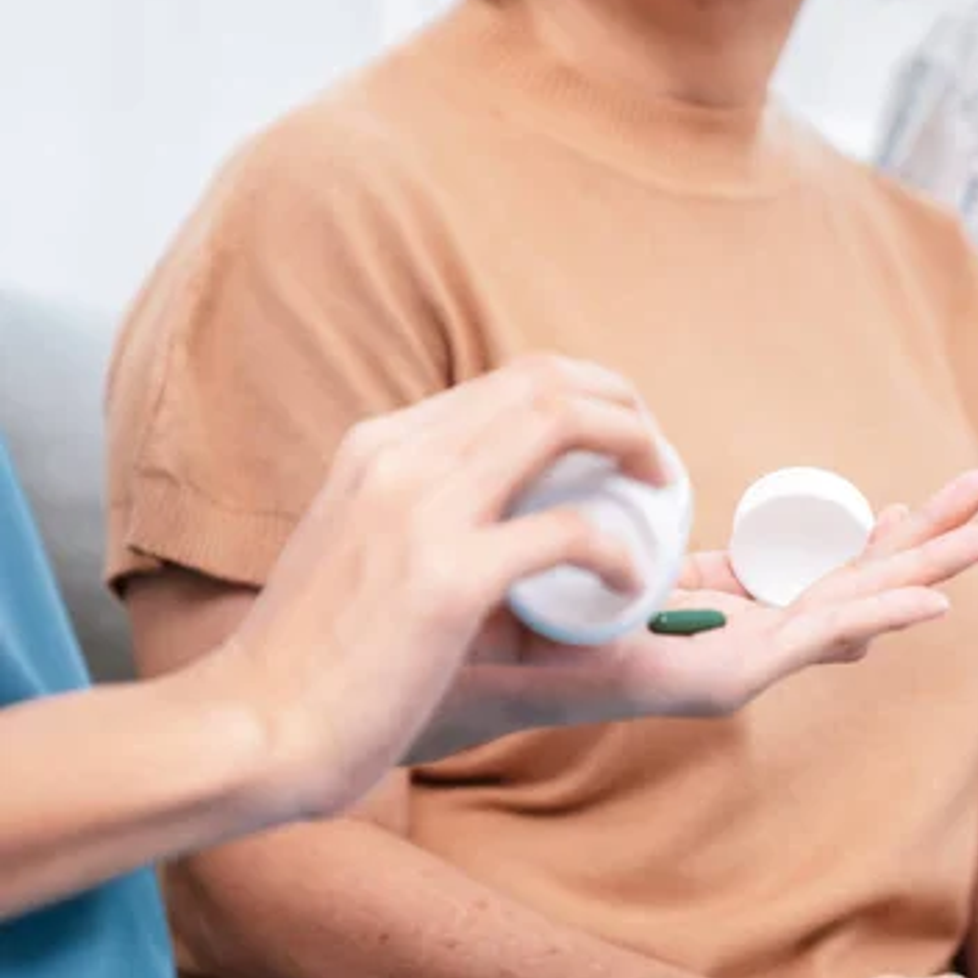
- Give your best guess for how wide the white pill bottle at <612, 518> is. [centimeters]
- Approximately 4.7cm
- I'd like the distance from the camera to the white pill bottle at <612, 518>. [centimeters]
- Approximately 88.5cm
